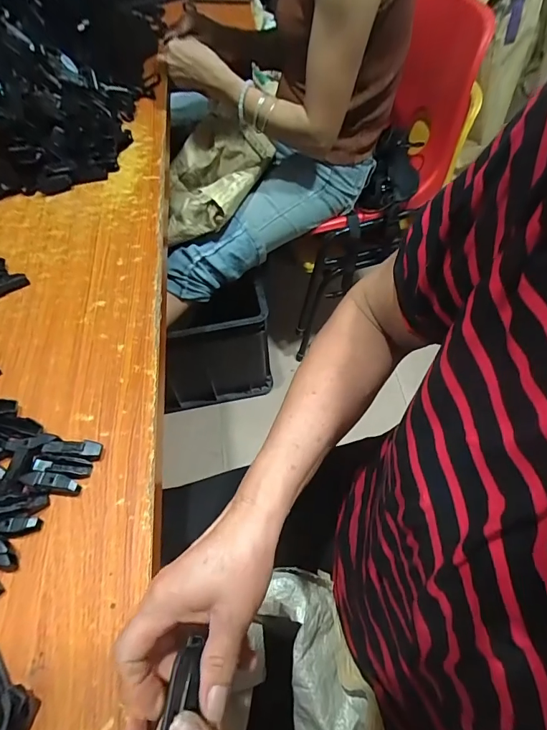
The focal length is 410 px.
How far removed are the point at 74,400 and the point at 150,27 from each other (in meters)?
0.98

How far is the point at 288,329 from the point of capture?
3.821 ft

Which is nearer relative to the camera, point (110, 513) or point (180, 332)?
point (110, 513)

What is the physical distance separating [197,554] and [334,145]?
2.412 ft

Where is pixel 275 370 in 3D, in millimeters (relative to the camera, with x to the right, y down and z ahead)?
(7, 18, 1130)

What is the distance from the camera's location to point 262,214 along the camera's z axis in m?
0.80

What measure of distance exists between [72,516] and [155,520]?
0.244 ft

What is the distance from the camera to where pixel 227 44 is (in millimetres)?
874

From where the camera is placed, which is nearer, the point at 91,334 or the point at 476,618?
the point at 476,618

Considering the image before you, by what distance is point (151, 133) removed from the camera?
726 mm

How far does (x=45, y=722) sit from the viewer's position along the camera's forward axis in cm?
28.2

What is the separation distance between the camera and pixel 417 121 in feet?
3.10

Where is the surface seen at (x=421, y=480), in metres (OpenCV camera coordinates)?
(0.094, 0.075, 0.255)

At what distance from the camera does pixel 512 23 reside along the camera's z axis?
910 mm

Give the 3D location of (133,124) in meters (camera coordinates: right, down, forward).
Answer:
(-0.241, -0.414, 0.739)

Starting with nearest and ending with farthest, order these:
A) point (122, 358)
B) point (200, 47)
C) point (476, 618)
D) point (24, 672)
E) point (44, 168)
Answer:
point (476, 618)
point (24, 672)
point (122, 358)
point (44, 168)
point (200, 47)

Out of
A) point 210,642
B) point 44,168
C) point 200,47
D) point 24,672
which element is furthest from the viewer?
point 200,47

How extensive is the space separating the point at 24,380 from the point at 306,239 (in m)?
0.63

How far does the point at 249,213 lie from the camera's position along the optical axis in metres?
0.80

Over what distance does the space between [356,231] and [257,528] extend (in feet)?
2.41

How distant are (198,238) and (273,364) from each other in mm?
451

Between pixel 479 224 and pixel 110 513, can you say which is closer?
pixel 479 224

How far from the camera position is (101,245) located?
571mm
